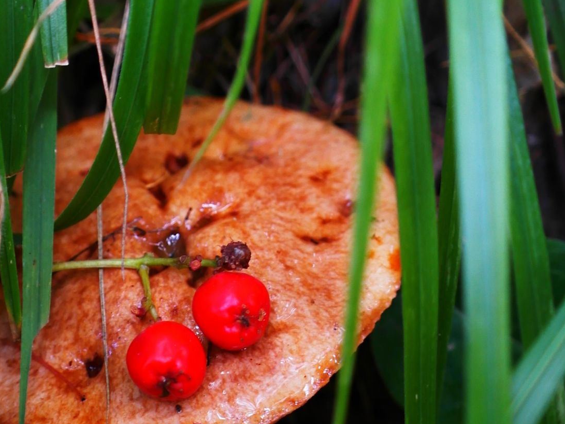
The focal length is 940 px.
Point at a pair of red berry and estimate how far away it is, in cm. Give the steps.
Location: (180, 346)
Endpoints: (137, 384), (263, 284)
Size in the image = sqrt((263 - 137)^2 + (384 - 284)^2) = 161 px
Real size ≈ 2.0 cm
Depth = focal length * real size / size in the image = 940 * 2.0 / 161 = 11.7 cm
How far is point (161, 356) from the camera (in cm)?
11.4
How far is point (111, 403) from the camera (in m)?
0.120
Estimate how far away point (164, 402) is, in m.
0.119
